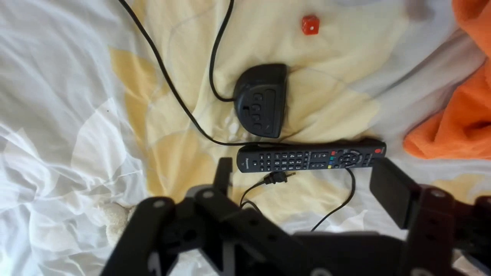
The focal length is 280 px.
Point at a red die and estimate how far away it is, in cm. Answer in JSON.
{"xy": [310, 25], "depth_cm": 30.7}
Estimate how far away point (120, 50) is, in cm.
35.6
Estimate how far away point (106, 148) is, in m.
0.459
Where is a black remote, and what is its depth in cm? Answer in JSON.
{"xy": [310, 156], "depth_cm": 40.5}
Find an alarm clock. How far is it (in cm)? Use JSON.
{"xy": [263, 102], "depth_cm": 35.0}
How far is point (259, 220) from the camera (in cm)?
9.3
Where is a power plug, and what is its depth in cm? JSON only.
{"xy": [276, 177], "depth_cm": 45.0}
